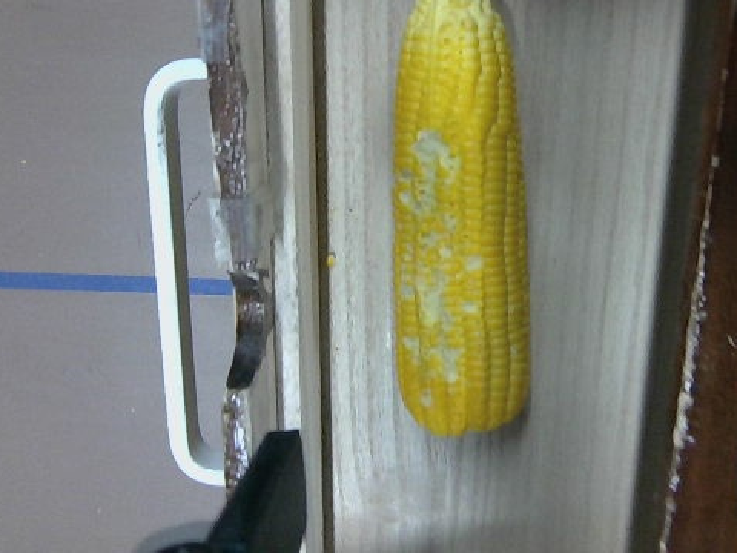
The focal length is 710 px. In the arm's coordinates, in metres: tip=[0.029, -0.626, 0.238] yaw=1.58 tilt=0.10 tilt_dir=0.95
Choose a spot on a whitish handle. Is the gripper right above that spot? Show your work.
Whitish handle: at (195, 456)
Going straight down, the gripper lands at: (477, 310)
Offset right in the image ~ -0.111 m
Offset up in the image ~ -0.065 m
Image right, in the arm's axes = (cos(yaw), sin(yaw)) = (cos(1.58), sin(1.58)) = (-0.009, 1.000)
Image up, in the arm's axes = (-sin(yaw), cos(yaw)) = (-1.000, -0.009)
Move = offset right * image right + offset up * image up = -0.111 * (-0.009, 1.000) + (-0.065) * (-1.000, -0.009) = (0.066, -0.110) m
Goal = tip + move = (0.029, -0.626) + (0.066, -0.110) = (0.095, -0.736) m
Length of the move = sqrt(0.066**2 + (-0.110)**2) = 0.128 m
Lined up (within 0.02 m)? 0.128 >= 0.02, so no
